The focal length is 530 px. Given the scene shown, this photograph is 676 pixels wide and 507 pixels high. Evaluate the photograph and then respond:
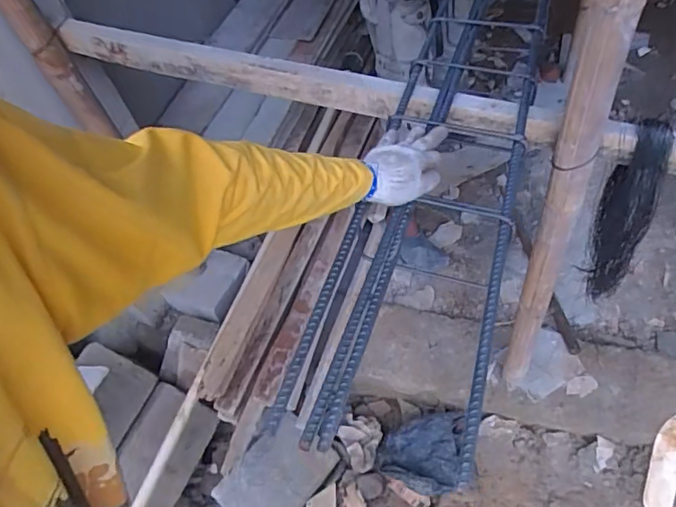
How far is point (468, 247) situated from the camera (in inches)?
80.04

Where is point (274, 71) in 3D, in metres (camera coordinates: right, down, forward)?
(-0.119, -0.351, 1.019)

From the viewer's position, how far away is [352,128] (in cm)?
235.9

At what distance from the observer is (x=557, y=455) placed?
1.47m

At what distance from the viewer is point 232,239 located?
578 millimetres

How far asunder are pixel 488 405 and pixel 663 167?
0.94m

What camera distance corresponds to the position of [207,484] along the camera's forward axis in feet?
5.66

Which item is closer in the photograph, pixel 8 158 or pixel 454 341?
pixel 8 158

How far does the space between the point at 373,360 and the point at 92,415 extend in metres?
1.33

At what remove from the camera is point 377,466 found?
1.57 meters

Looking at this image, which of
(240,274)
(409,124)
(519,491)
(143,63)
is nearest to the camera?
(409,124)

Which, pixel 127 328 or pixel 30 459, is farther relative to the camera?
pixel 127 328

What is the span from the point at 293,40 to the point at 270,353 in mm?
1812

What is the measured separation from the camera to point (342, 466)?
1.62 meters

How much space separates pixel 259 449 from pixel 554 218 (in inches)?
46.02

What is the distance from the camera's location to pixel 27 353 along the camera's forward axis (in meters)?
0.30

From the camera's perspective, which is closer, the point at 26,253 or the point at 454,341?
the point at 26,253

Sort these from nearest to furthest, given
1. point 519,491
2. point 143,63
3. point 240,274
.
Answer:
point 143,63 → point 519,491 → point 240,274

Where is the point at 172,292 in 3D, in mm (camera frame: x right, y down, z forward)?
(-570, 135, 1879)

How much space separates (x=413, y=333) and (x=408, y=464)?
39.8 cm

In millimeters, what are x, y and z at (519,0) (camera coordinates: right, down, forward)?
(429, -598, 1208)

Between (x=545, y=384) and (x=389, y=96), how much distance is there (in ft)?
3.29

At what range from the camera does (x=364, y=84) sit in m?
0.97
